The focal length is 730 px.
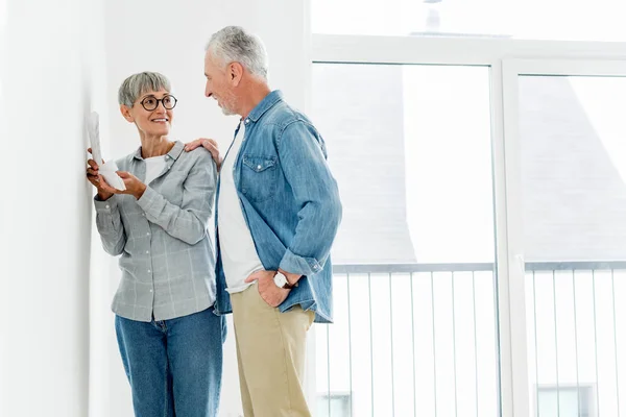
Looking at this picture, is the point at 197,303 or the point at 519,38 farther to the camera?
the point at 519,38

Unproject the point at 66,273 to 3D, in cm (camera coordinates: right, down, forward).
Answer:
(-60, 16, 175)

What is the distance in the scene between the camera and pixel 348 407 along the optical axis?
10.3ft

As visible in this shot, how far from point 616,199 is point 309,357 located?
1.58 m

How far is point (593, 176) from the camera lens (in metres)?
3.29

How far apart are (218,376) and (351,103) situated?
1.45 meters

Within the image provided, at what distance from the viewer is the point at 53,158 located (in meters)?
1.61

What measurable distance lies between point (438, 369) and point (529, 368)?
413 millimetres

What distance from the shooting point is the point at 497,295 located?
3191 millimetres

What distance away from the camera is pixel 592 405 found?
3.30 metres

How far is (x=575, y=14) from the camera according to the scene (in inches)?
129

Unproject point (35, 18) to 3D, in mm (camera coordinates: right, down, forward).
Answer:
(-551, -379, 1444)

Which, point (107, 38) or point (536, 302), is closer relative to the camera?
point (107, 38)

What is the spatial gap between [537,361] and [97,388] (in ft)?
6.30

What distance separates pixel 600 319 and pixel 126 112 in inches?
92.7

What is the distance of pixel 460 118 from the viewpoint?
3207 millimetres

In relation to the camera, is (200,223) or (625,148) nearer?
(200,223)

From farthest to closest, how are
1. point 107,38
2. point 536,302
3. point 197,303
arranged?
point 536,302 → point 107,38 → point 197,303

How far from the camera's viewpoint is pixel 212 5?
2.82m

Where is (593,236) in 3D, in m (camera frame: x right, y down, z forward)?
(1.26, 0.12, 3.28)

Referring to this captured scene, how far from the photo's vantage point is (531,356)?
3242 millimetres

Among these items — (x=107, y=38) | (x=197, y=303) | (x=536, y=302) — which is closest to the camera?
(x=197, y=303)

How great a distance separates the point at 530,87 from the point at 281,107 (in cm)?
168
